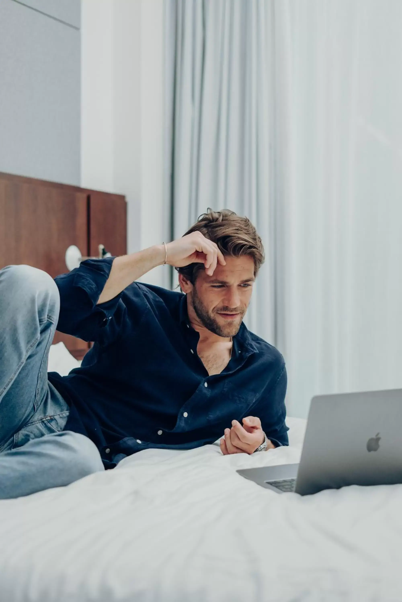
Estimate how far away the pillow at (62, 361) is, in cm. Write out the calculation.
Edge pixels: (62, 341), (62, 376)
Real span: about 12.6 cm
Span in pixels = 376 - 341 = 35 px
Focal length: about 600 px
Depth = focal length * real span / span in pixels = 600 * 12.6 / 35 = 216.0 cm
